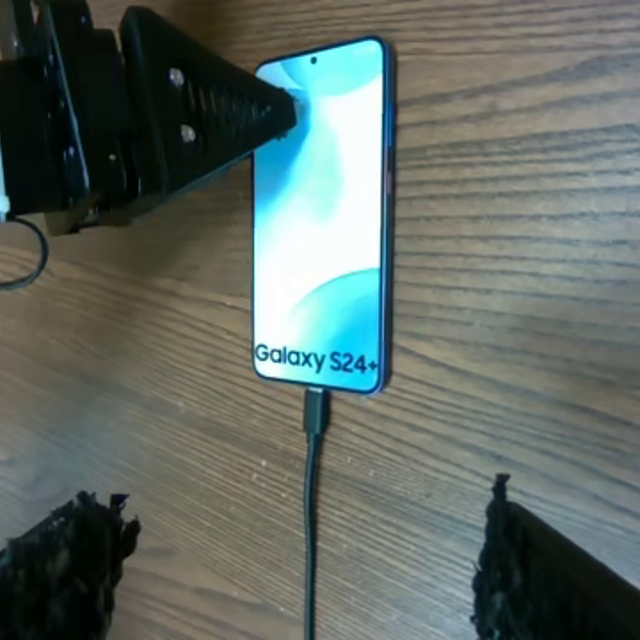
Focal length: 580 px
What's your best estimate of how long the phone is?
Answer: At its longest, the phone measures roughly 15.6 cm.
